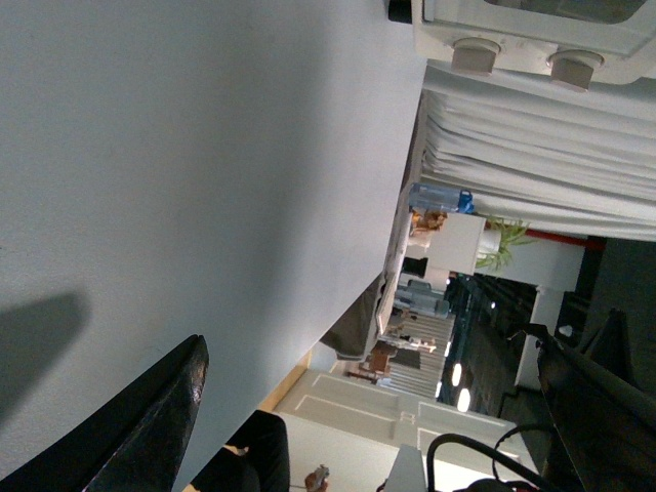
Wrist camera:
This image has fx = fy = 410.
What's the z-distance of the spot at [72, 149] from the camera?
9 centimetres
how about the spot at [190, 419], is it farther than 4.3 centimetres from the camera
yes
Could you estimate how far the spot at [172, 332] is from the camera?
15 centimetres
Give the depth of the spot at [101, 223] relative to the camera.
10 centimetres
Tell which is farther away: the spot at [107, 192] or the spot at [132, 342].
the spot at [132, 342]
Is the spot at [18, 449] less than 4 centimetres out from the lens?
no
